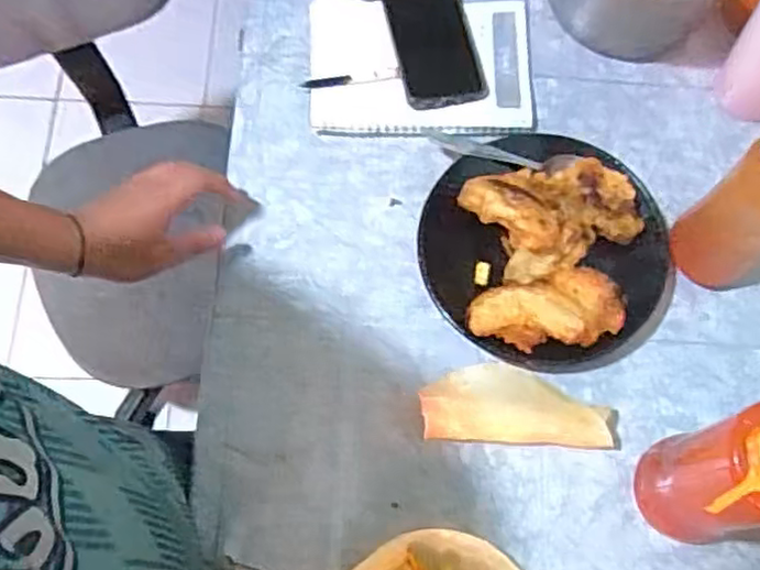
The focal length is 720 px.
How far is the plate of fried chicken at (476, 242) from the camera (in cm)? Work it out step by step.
Edge pixels: (416, 252), (670, 252)
Real span: about 22.2 cm
Span in pixels = 670 - 416 = 254 px
Distance from the camera = focal length * real span / span in pixels = 720 * 22.2 / 254 = 62.9 cm
